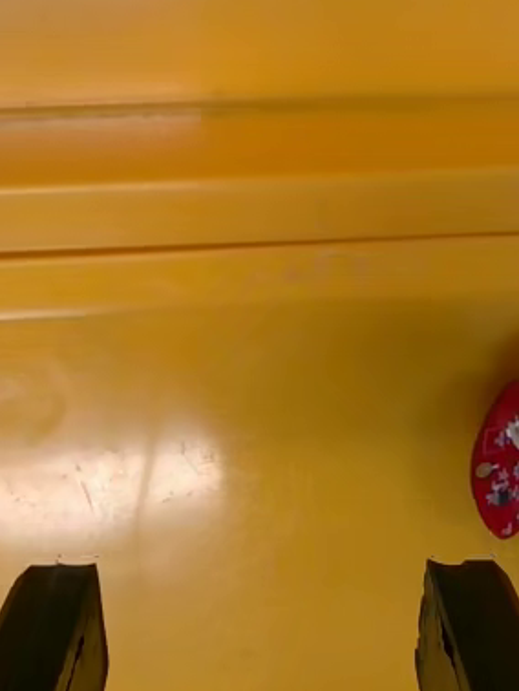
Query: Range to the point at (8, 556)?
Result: 27.9 centimetres.
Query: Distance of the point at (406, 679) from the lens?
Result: 32.0 centimetres.
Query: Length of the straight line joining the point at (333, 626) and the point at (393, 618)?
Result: 2.4 centimetres.
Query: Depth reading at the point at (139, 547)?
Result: 27.9 centimetres.
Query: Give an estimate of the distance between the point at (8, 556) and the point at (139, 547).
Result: 4.9 centimetres.
